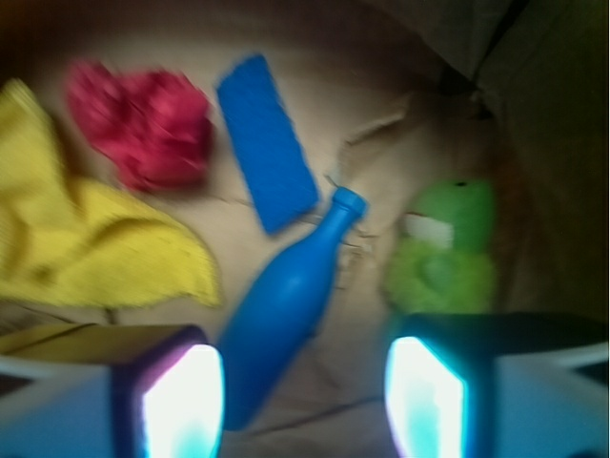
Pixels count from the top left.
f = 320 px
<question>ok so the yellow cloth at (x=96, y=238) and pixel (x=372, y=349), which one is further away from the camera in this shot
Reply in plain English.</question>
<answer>For the yellow cloth at (x=96, y=238) versus pixel (x=372, y=349), the deeper object is pixel (x=372, y=349).</answer>
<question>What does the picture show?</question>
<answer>A gripper is over a brown surface holding a blue bottle-shaped object, a flat blue piece, a yellow cloth, a crumpled red item and a green toy.</answer>
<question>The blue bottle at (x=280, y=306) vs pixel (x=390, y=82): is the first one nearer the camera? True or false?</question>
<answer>True.</answer>
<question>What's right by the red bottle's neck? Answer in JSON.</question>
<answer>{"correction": "the bottle is blue, not red", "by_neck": "a flat blue rectangular piece"}</answer>
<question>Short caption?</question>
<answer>Colourful items below a gripper</answer>
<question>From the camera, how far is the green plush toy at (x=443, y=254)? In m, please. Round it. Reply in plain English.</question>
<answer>Relative to the camera, the green plush toy at (x=443, y=254) sits at a depth of 0.12m.</answer>
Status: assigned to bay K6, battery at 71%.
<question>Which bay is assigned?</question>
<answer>K6</answer>
